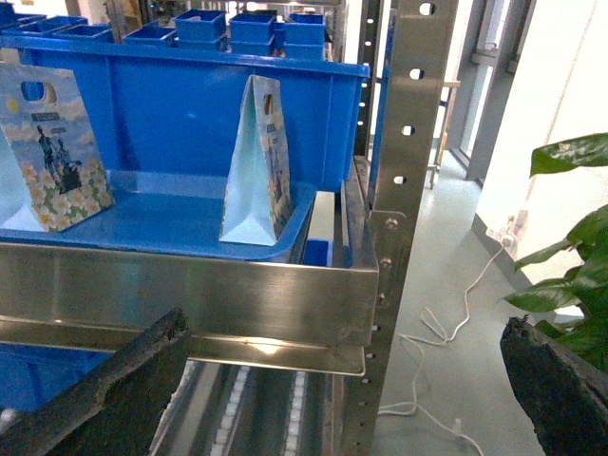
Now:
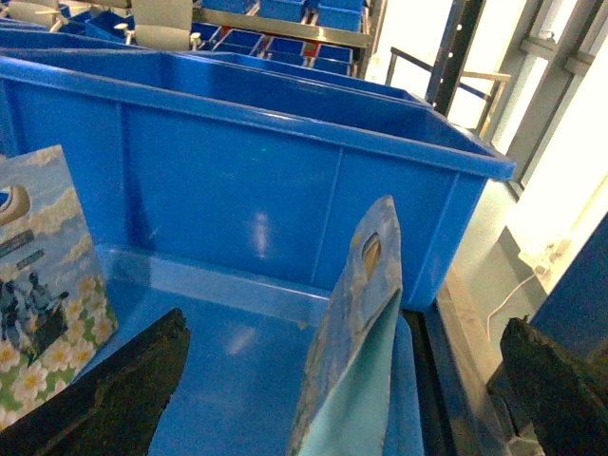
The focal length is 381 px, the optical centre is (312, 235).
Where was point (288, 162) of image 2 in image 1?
[221, 88]
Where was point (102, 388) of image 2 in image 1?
on the gripper
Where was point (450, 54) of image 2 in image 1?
[367, 43]
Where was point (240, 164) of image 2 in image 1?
[190, 94]
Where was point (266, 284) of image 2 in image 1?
[218, 180]
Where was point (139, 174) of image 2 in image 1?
[123, 111]
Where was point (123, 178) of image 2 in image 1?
[113, 115]
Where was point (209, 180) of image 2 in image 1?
[171, 109]
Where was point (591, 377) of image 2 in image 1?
on the gripper
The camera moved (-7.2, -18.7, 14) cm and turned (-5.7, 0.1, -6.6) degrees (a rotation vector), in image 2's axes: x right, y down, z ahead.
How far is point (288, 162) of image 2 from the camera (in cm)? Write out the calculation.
In image 1: (221, 88)
Lens distortion: small
Without the rotation = (221, 88) rotated by (5.7, -0.1, 6.6) degrees = (237, 32)
Shift in y = 32 − 162 = -130 px
Pixels from centre = 32 − 235 = -203 px
Depth = (focal length × move down − pixels from centre × move ahead) / shift = (381 × (-18.7) − (-203) × 14) / (-130) = (-7124.7 − (-2842)) / (-130) = -4282.7 / (-130) = 32.9 cm
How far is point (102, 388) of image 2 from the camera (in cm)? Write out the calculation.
In image 1: it moves with the camera, so can't triangulate
Depth ≈ 6.9 cm
